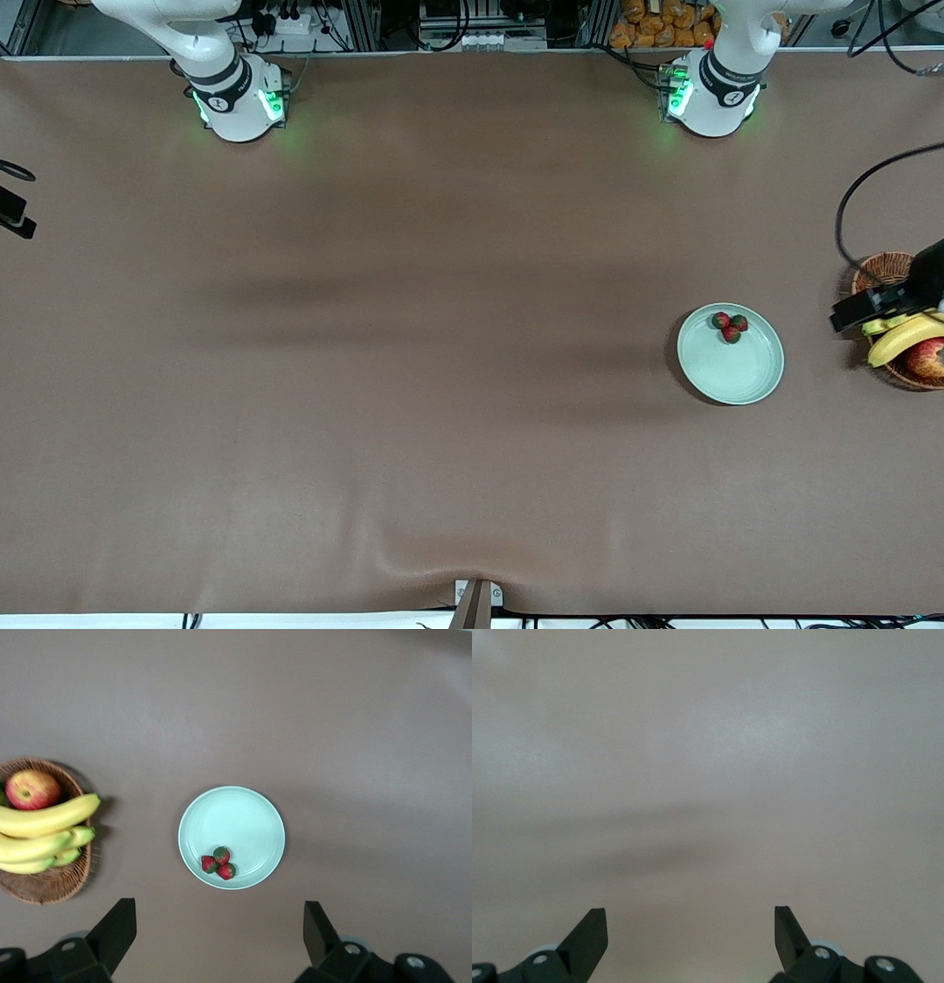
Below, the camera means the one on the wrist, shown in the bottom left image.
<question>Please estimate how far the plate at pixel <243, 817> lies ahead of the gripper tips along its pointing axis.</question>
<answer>0.385 meters.</answer>
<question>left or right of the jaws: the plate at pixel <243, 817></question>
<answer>Right.</answer>
